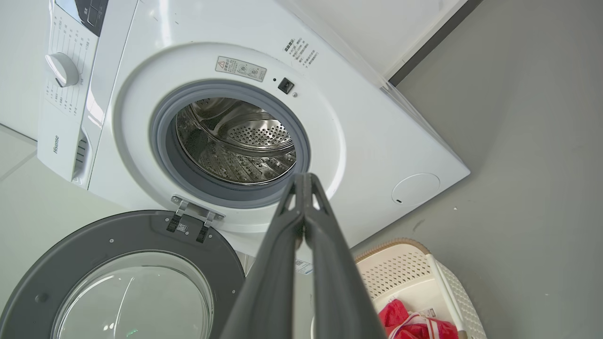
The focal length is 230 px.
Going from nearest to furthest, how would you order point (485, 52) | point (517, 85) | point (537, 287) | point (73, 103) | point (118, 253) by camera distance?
1. point (537, 287)
2. point (73, 103)
3. point (118, 253)
4. point (517, 85)
5. point (485, 52)

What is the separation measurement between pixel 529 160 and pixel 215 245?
749 mm

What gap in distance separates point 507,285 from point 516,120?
14.75 inches

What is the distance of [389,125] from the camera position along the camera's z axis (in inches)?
17.62

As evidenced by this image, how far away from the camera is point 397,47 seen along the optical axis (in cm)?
90.5

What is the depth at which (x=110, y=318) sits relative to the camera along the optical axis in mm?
456

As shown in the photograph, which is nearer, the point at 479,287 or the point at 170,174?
the point at 479,287

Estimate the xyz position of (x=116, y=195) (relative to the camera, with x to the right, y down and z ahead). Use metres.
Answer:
(-0.454, 0.071, 0.569)

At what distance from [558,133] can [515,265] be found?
0.285 meters

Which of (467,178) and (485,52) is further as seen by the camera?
(485,52)

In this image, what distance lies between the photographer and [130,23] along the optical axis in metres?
0.339

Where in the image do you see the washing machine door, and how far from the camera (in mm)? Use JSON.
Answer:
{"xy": [118, 263], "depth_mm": 487}

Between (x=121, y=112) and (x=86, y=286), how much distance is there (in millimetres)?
357

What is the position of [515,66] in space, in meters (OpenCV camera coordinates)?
(0.574, -0.267, 0.594)

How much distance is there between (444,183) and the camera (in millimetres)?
554

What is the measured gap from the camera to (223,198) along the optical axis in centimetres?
61.4

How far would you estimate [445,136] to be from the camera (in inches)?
26.70

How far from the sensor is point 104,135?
464 millimetres
